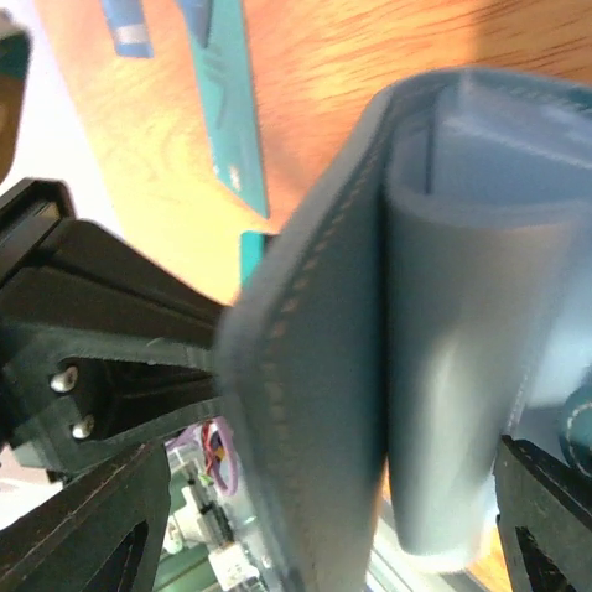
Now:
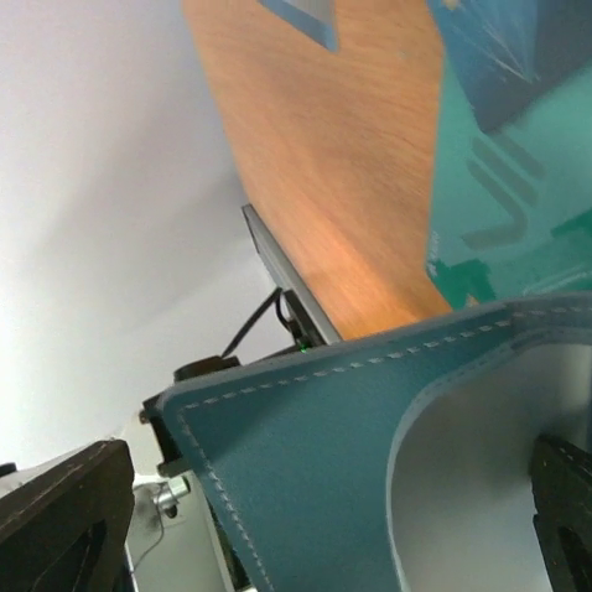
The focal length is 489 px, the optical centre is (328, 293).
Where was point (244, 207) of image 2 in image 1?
hidden
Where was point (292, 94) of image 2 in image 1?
[143, 114]
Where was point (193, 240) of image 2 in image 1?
hidden
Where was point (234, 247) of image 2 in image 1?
hidden
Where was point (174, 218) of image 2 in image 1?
hidden
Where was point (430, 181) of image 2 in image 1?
[201, 105]
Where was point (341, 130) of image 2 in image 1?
[167, 115]
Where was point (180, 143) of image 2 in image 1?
hidden
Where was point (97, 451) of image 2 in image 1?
on the gripper
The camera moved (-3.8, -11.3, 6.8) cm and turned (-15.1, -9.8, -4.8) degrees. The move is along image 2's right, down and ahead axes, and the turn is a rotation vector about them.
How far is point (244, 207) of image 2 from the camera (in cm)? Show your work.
Same point in image 1: hidden, so can't triangulate
Estimated depth ≈ 66.5 cm
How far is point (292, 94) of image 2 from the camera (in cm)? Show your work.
Same point in image 1: (143, 114)
Lens distortion: small
Without the rotation = (143, 114) rotated by (15.1, 9.8, 4.8) degrees = (237, -52)
Shift in y = -52 - 94 = -146 px
Pixels from centre = -52 - 293 = -345 px
Depth = (focal length × move down - pixels from centre × move ahead) / shift = (489 × (-11.3) - (-345) × 6.8) / (-146) = (-5525.7 - (-2346)) / (-146) = -3179.7 / (-146) = 21.8 cm
